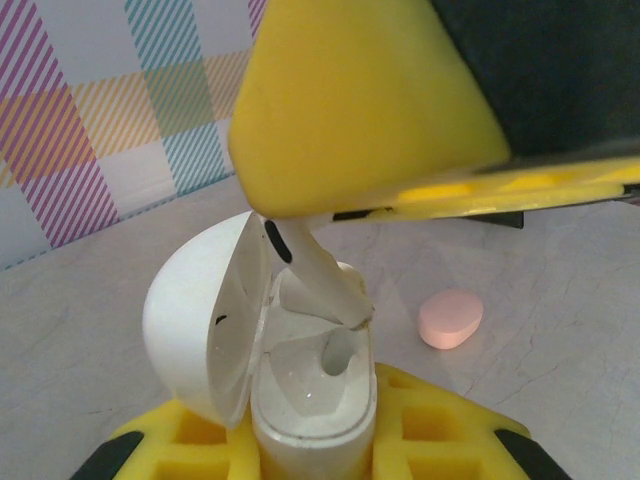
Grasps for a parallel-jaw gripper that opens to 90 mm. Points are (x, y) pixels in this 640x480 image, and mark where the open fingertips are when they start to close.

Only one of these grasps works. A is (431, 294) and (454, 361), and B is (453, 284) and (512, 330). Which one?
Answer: A

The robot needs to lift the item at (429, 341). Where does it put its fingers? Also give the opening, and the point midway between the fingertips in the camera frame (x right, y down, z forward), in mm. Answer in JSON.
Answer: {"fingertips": [[408, 337], [484, 310]], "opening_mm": 77, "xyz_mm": [115, 71, 337]}

